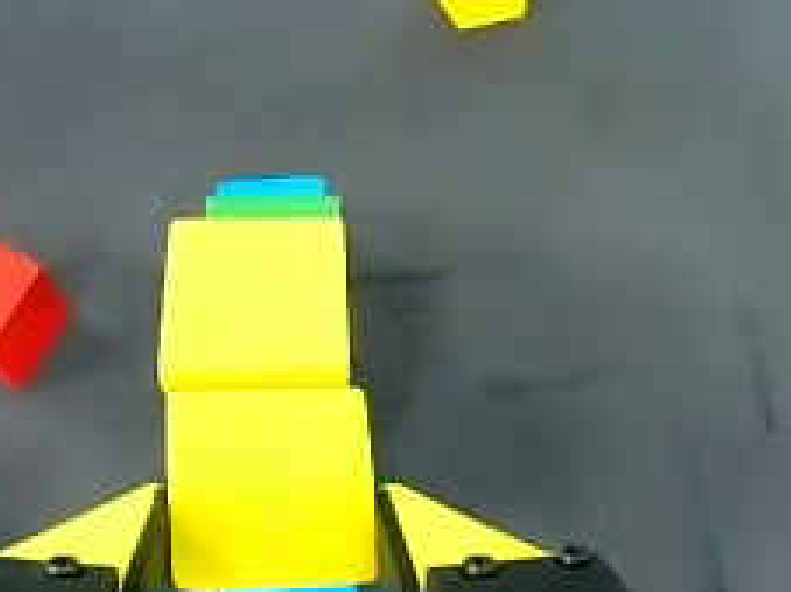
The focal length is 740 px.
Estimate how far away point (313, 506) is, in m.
0.10
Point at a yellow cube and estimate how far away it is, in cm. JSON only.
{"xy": [274, 481], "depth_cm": 10.2}
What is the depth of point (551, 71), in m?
0.26
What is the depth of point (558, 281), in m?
0.22
